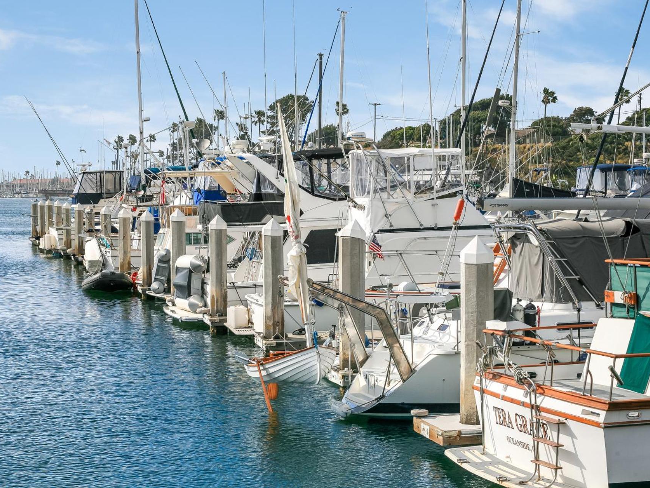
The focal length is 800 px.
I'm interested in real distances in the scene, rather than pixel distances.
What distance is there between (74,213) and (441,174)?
28296 millimetres

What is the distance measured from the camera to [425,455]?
11672mm

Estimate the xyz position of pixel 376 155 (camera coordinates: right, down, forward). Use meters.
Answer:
(1.27, -2.18, 19.81)

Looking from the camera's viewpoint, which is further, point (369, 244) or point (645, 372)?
point (369, 244)

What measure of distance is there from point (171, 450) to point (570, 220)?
842 cm

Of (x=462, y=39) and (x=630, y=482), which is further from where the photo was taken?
(x=462, y=39)

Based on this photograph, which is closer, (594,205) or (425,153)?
(594,205)

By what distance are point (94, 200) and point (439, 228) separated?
1598 inches

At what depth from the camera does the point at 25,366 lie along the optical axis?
1869cm

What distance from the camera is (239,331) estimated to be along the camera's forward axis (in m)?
19.8

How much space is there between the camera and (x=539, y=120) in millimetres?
57879

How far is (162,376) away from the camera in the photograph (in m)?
17.3

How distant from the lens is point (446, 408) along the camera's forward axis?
1251 centimetres

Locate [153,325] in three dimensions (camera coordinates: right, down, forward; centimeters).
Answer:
(-507, 241, 2359)

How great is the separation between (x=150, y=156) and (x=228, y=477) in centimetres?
3378

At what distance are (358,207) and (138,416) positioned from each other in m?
8.15

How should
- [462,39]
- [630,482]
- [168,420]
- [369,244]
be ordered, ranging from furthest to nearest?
[462,39] → [369,244] → [168,420] → [630,482]

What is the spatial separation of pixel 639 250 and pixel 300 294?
6.37 metres

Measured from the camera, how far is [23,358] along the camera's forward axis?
19575 mm

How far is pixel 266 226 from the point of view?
59.1 feet

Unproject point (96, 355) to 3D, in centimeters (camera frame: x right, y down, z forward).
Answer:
(-570, 277, 1989)

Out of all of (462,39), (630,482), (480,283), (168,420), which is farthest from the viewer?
(462,39)

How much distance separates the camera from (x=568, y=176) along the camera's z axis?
6059cm
